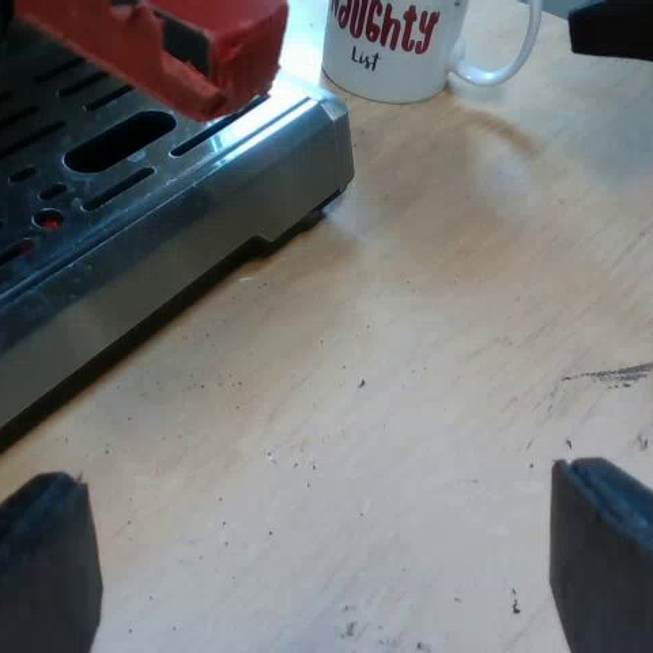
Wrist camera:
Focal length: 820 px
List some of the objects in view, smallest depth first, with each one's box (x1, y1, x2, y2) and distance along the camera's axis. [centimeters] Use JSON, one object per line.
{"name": "red plastic part", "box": [15, 0, 288, 121], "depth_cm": 12.9}
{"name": "white mug", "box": [322, 0, 543, 103], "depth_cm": 47.2}

